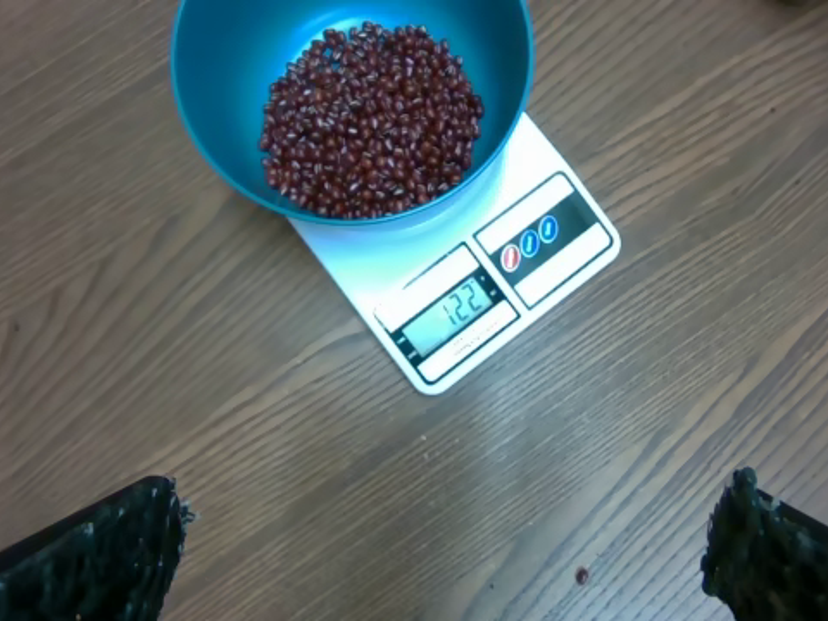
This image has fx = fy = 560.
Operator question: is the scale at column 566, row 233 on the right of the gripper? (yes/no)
yes
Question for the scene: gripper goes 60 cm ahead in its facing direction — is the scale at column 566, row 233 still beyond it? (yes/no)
no
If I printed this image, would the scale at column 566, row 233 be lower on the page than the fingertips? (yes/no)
no
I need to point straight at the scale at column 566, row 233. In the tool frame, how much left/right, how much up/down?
right by 6.6 cm, down by 3.4 cm
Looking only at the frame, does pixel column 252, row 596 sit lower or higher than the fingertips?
lower
